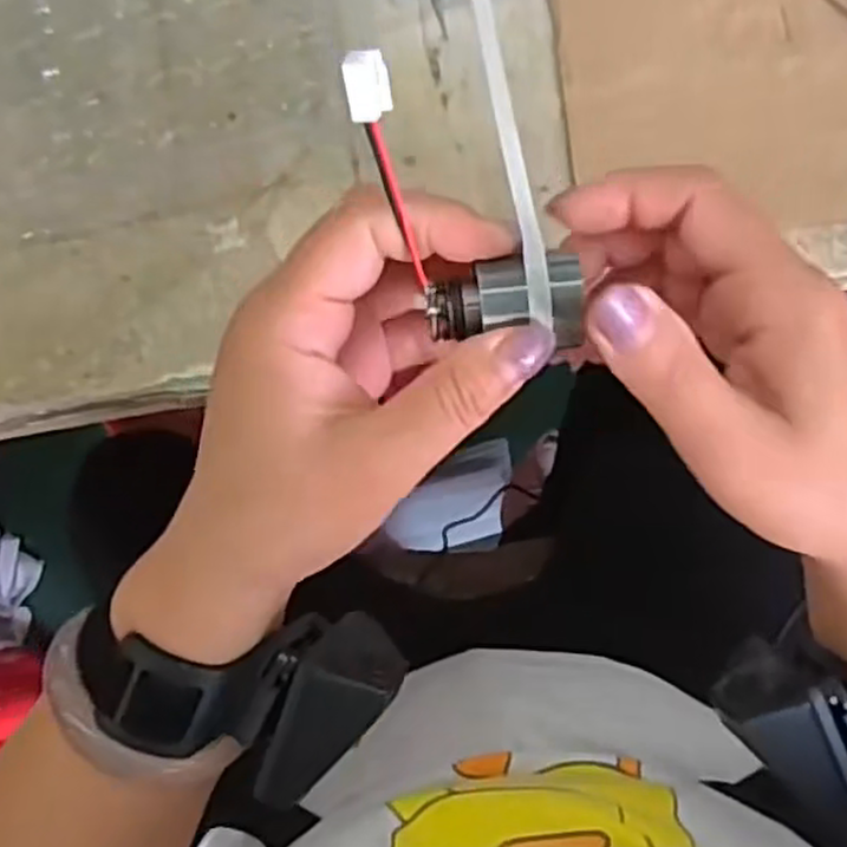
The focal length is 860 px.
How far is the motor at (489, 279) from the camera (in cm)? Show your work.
Edge pixels: (373, 50), (482, 335)
Real size ≈ 7.8 cm
Size in the image = √((482 − 373)² + (335 − 50)²) = 305 px
Depth = focal length × real size ÷ size in the image = 860 × 7.8 ÷ 305 = 22.0 cm
